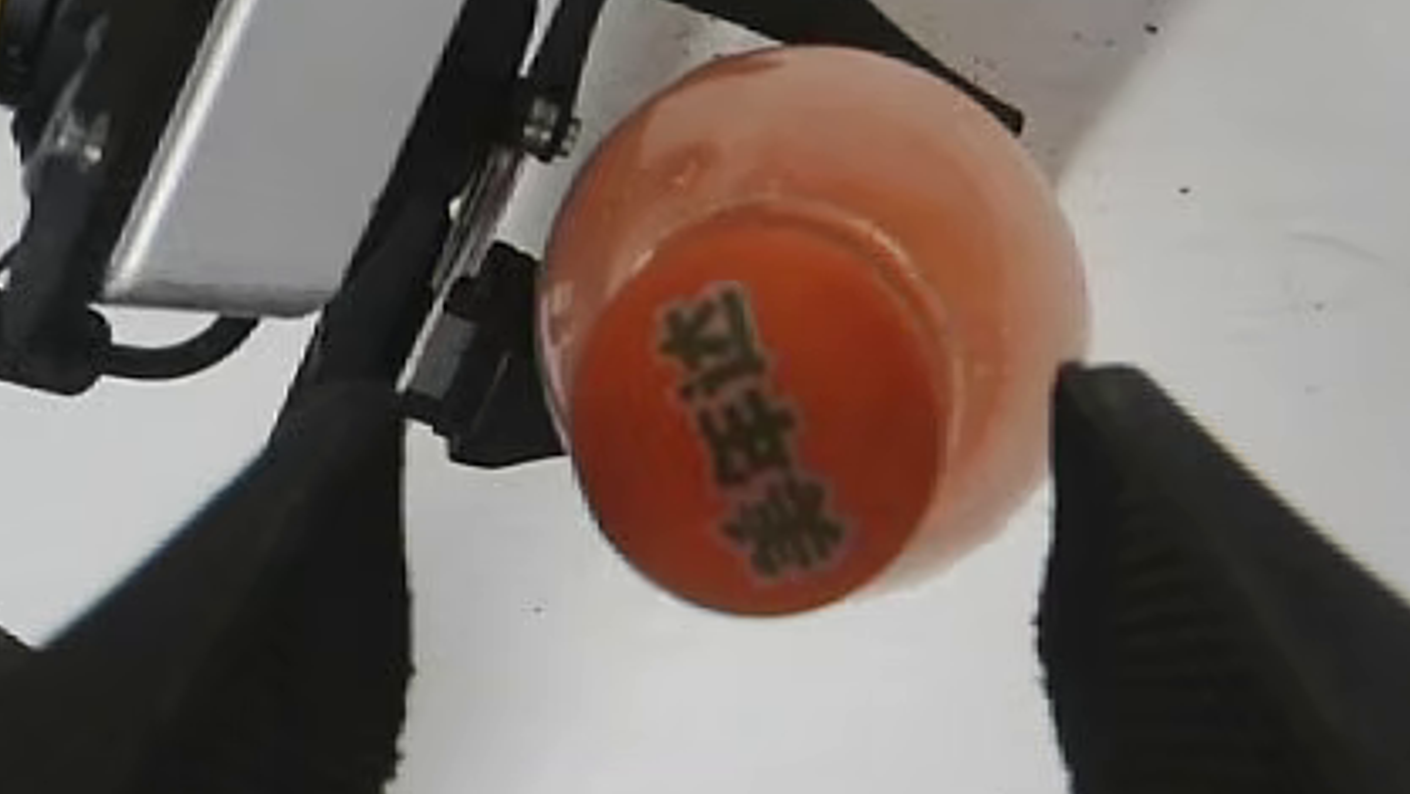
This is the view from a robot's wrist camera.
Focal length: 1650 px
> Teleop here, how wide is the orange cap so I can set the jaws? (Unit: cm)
2.9
